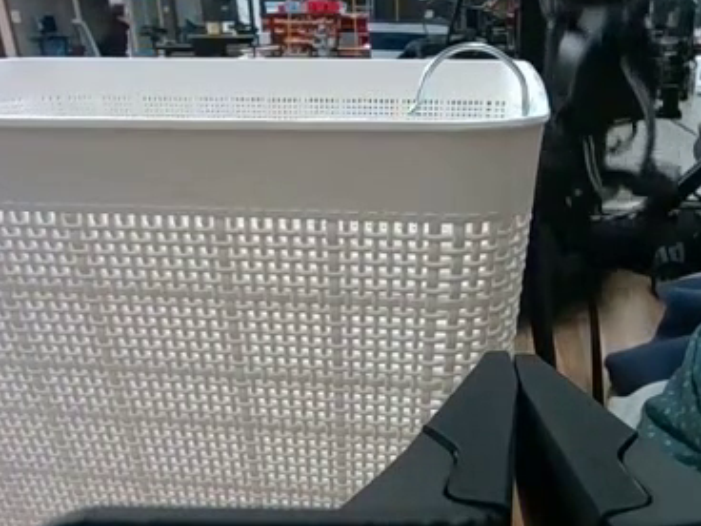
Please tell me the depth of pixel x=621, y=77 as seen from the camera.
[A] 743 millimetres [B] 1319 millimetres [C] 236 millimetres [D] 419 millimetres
D

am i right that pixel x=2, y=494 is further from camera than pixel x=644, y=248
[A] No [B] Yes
A

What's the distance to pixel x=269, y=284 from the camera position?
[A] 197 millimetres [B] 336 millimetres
A

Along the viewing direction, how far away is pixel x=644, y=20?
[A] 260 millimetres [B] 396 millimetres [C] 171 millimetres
B

